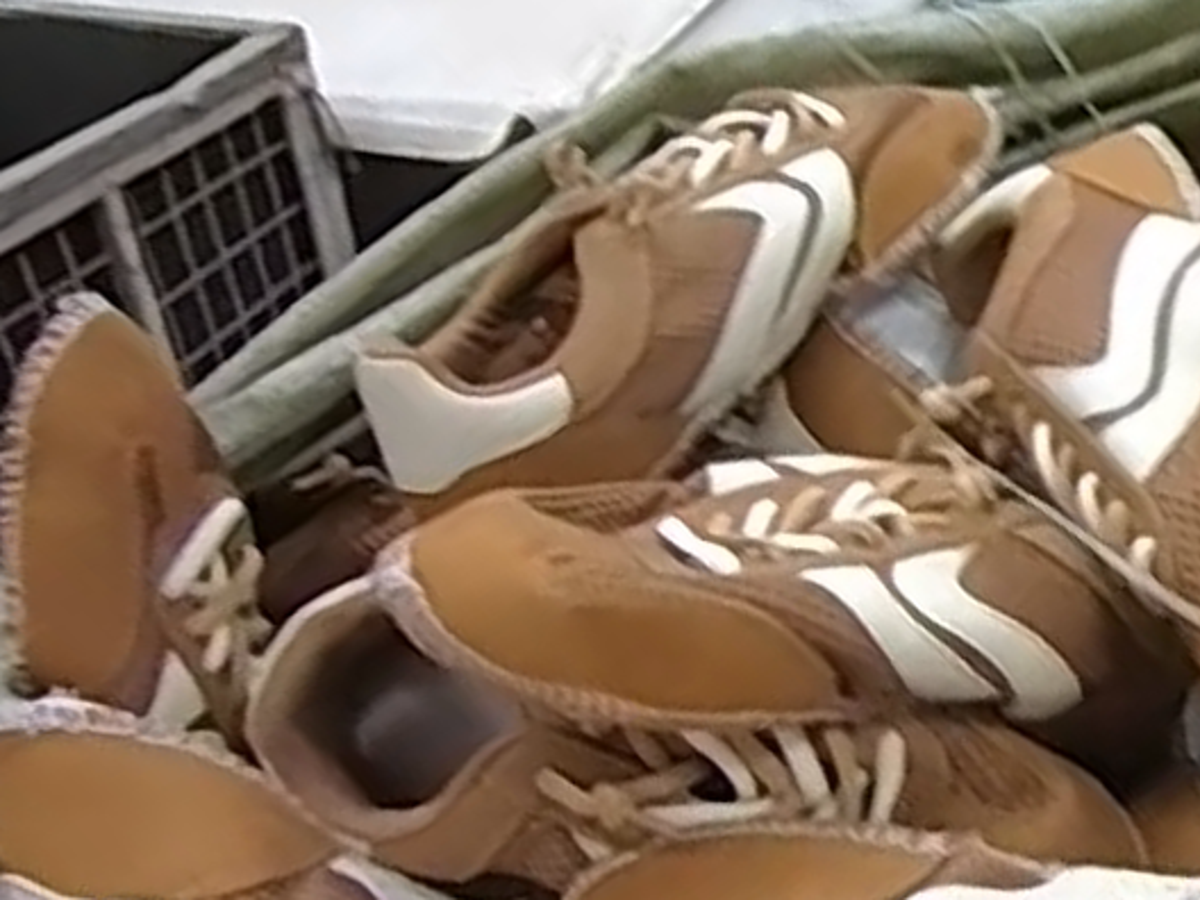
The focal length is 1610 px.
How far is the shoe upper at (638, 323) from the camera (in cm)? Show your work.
Opposite edges: (416, 514), (897, 85)
Real span ≈ 19.6 cm
Span in pixels = √((897 - 416)² + (514 - 85)²) = 645 px
Distance from the camera = focal length · real span / span in pixels = 1610 · 19.6 / 645 = 48.9 cm
